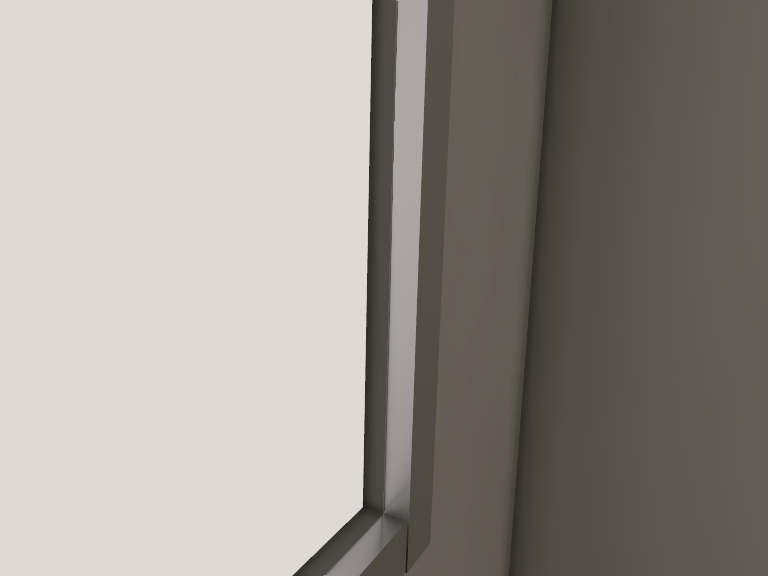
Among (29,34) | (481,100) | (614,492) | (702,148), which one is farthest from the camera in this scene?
(614,492)

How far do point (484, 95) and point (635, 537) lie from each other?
445 millimetres

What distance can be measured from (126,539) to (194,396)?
0.05 meters

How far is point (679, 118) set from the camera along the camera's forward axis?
555mm

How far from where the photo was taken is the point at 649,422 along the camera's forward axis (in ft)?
2.01

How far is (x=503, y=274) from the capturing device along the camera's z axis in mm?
556

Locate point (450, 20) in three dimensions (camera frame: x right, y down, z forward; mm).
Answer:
(31, -123, 310)

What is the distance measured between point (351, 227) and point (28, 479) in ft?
0.56

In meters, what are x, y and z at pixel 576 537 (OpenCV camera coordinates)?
(0.191, 0.248, 0.669)

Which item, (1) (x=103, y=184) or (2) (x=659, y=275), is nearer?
(1) (x=103, y=184)

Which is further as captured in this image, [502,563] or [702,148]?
[502,563]

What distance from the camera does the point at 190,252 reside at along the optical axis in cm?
21.7

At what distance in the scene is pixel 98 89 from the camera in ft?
0.59

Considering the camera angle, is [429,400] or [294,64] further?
[429,400]

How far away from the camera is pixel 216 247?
22.8 centimetres

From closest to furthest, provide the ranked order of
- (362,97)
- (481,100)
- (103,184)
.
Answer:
(103,184)
(362,97)
(481,100)

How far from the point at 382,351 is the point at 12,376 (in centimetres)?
18.8

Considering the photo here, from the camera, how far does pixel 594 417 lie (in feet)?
2.09

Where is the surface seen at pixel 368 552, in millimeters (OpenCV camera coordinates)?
(-7, 125, 317)

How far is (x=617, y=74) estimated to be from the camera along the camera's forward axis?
57.0 cm

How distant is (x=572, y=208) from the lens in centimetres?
60.9

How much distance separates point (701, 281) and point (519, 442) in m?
0.23

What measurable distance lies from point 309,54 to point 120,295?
0.406 feet
